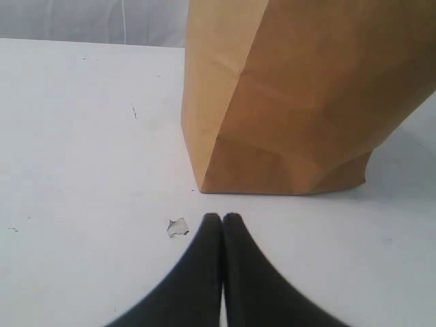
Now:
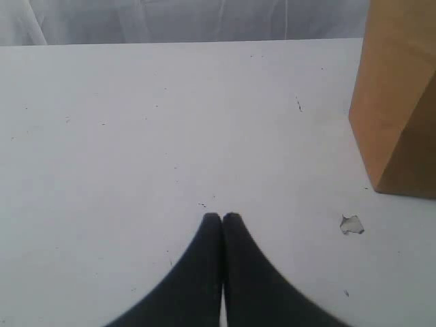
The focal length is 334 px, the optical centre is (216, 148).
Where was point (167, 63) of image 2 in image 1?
out of view
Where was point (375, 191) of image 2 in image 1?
[200, 192]
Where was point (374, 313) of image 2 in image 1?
hidden
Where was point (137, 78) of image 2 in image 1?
out of view
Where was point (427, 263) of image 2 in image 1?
hidden
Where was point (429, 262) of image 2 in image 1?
hidden
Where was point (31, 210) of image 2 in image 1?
out of view
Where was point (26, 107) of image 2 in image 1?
out of view
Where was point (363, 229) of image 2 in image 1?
[188, 230]
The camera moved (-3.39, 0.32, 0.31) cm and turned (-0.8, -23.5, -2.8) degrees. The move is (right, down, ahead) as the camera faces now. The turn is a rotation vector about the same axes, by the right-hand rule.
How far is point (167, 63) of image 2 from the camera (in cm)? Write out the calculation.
Same point in image 1: out of view, so can't triangulate
Depth ≈ 65.8 cm
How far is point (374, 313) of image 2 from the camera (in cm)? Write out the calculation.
Same point in image 1: hidden, so can't triangulate
Depth ≈ 25.4 cm
